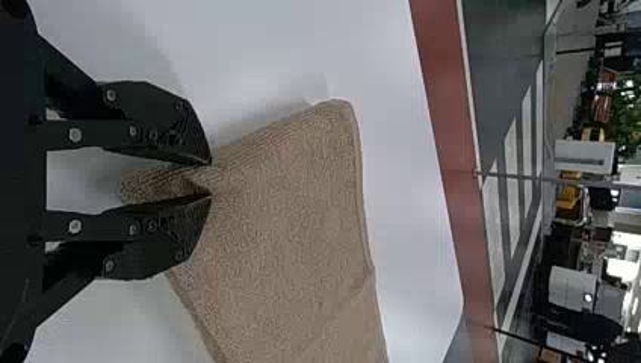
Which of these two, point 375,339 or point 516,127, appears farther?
point 516,127

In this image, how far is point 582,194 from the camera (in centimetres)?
704.3

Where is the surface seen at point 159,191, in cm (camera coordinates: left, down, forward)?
(9.3, 0.6, 18.8)

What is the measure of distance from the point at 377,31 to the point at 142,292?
1.053 ft

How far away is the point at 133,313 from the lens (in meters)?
0.202

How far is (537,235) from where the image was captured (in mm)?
6623

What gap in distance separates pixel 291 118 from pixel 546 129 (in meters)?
7.239

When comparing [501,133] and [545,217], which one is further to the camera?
[545,217]

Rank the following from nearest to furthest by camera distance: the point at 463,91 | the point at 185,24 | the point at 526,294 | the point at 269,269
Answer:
1. the point at 185,24
2. the point at 269,269
3. the point at 463,91
4. the point at 526,294

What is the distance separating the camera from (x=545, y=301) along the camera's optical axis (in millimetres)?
6740

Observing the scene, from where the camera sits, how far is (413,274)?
0.482 metres

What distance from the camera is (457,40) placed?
8.682 feet

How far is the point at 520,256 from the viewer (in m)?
5.551

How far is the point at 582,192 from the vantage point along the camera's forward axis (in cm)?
703.7

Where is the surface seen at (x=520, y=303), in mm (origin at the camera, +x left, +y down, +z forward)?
(-3680, 2266, 5967)

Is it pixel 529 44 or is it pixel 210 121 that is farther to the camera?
pixel 529 44

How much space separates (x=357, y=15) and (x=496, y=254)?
4688 mm

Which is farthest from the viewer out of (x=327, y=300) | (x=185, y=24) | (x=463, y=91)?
(x=463, y=91)

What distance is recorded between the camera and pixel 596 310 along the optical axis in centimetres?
666.9

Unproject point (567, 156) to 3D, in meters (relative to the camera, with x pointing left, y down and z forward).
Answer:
(-4.824, -0.461, 6.333)

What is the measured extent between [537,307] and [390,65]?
830.0 cm

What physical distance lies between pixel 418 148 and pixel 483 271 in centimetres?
401.6

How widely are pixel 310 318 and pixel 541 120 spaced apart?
6789mm
